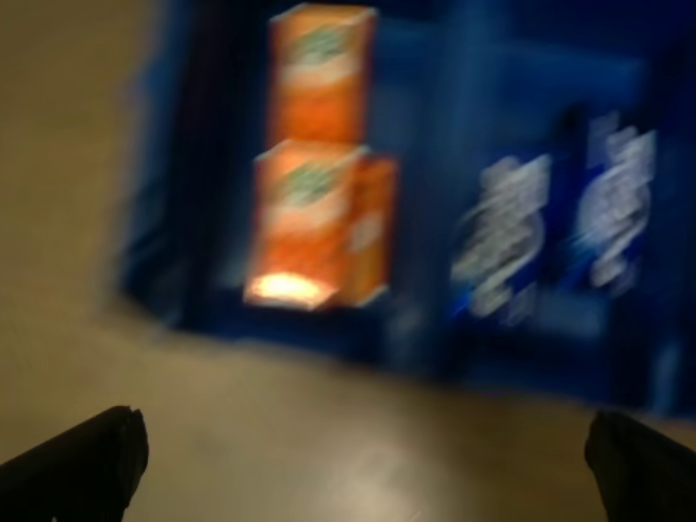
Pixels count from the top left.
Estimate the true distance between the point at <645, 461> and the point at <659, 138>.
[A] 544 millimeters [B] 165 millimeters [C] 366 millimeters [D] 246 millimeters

[B] 165 millimeters

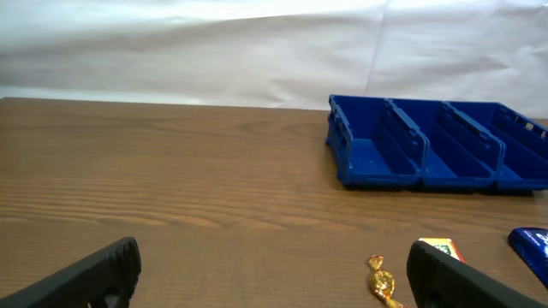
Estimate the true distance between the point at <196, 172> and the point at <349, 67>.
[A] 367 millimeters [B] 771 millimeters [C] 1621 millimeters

[A] 367 millimeters

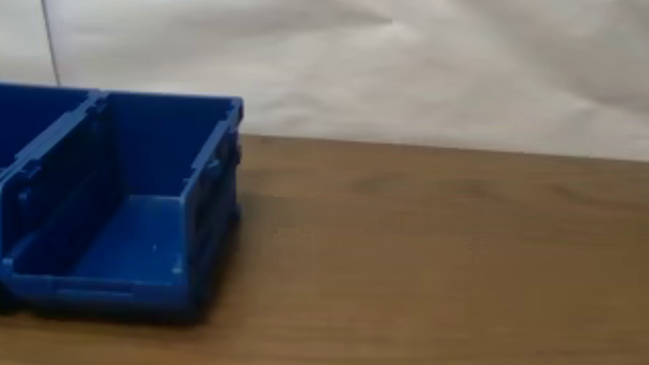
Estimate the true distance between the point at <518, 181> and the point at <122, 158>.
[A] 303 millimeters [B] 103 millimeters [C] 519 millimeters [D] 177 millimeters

[A] 303 millimeters

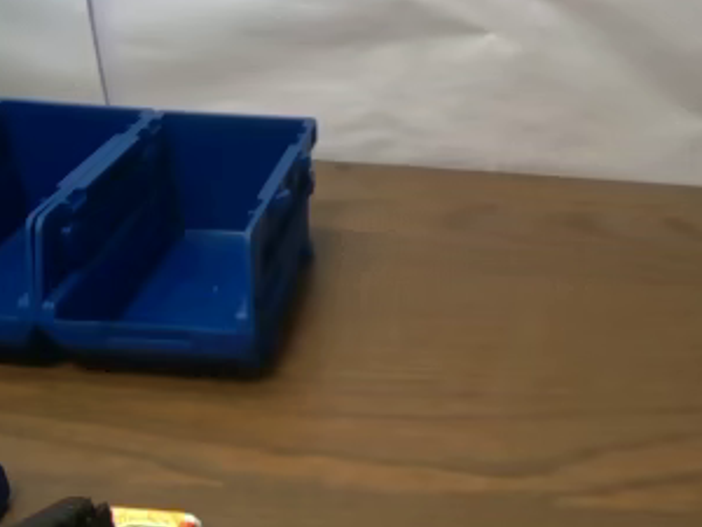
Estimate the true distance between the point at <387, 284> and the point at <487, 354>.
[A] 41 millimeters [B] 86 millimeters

[B] 86 millimeters

